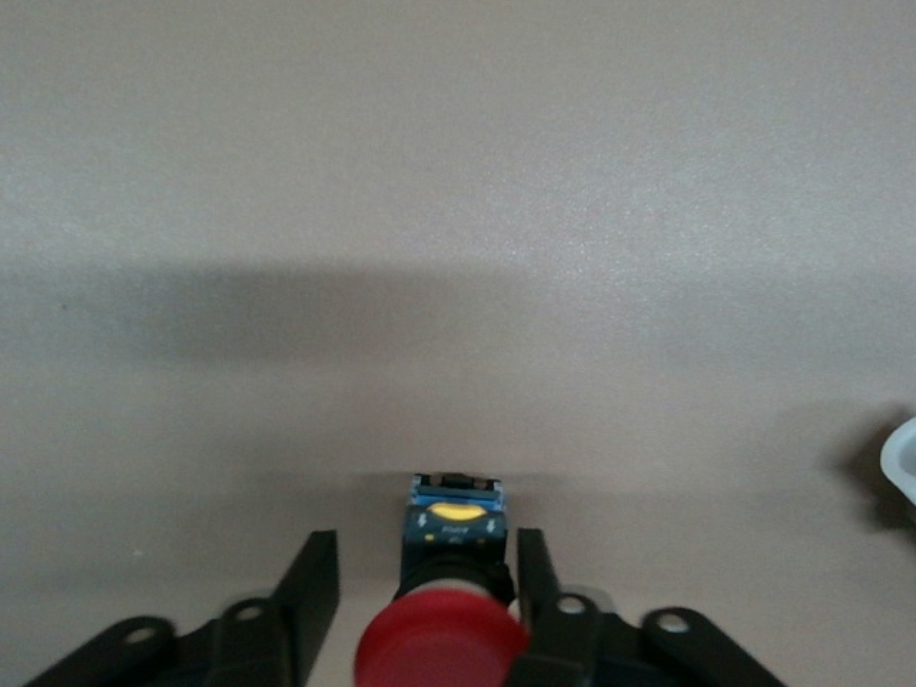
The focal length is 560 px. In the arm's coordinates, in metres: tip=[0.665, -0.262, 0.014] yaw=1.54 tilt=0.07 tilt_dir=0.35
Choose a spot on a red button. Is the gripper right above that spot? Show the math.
Red button: at (437, 637)
Going straight down, the gripper lands at: (427, 559)
Error right in the image ≈ 0.004 m
Error up in the image ≈ 0.006 m (as if seen from straight overhead; perspective puts the point's pixel below the landing spot)
Image right, in the arm's axes = (cos(yaw), sin(yaw)) = (cos(1.54), sin(1.54)) = (0.031, 1.000)
Image up, in the arm's axes = (-sin(yaw), cos(yaw)) = (-1.000, 0.031)
Move = error right × image right + error up × image up = 0.004 × (0.031, 1.000) + 0.006 × (-1.000, 0.031) = (-0.006, 0.004) m
Target = tip + move = (0.665, -0.262) + (-0.006, 0.004) = (0.659, -0.258) m
Length of the move = √((-0.006)² + 0.004²) = 0.007 m
Lined up (within 0.02 m)? 0.007 < 0.02, so yes
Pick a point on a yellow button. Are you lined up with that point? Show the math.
Yellow button: at (450, 511)
Going straight down, the gripper lands at: (427, 559)
Error right in the image ≈ 0.007 m
Error up in the image ≈ 0.011 m
Image right, in the arm's axes = (cos(yaw), sin(yaw)) = (cos(1.54), sin(1.54)) = (0.031, 1.000)
Image up, in the arm's axes = (-sin(yaw), cos(yaw)) = (-1.000, 0.031)
Move = error right × image right + error up × image up = 0.007 × (0.031, 1.000) + 0.011 × (-1.000, 0.031) = (-0.011, 0.007) m
Target = tip + move = (0.665, -0.262) + (-0.011, 0.007) = (0.654, -0.255) m
Length of the move = √((-0.011)² + 0.007²) = 0.013 m
Lined up (within 0.02 m)? 0.013 < 0.02, so yes
